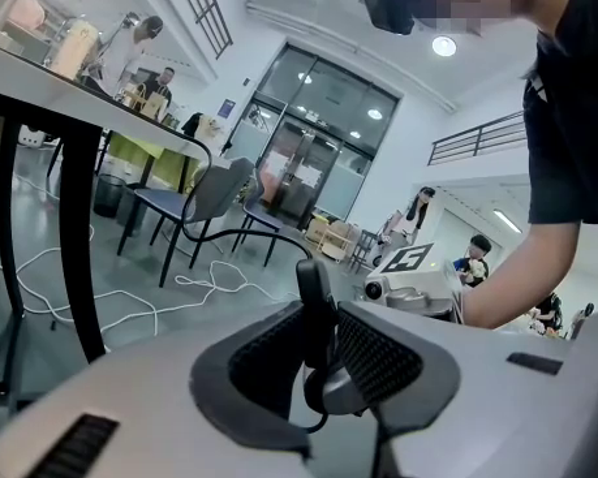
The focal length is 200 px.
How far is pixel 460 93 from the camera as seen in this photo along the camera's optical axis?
3.103 metres

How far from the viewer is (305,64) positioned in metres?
3.918

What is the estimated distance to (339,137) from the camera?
4.344 m

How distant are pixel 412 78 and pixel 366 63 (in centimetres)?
124.4

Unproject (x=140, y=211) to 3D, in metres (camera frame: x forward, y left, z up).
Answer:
(1.311, 1.229, 0.169)

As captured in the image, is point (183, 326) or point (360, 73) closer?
point (183, 326)

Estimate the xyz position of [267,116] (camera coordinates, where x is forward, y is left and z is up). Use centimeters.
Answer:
(421.4, 82.1, 295.0)

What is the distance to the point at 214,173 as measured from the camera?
2.737 ft

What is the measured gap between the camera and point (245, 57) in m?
3.568

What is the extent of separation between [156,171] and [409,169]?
5.099 metres

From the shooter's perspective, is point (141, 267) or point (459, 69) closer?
point (141, 267)

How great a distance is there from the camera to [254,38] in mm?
3419

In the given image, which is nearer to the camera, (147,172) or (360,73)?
(147,172)

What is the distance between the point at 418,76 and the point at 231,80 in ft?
15.529

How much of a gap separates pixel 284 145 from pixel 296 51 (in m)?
2.741

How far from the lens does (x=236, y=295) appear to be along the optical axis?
1.306 metres

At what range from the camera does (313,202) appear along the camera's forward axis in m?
4.706

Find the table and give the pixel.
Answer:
(33,90)
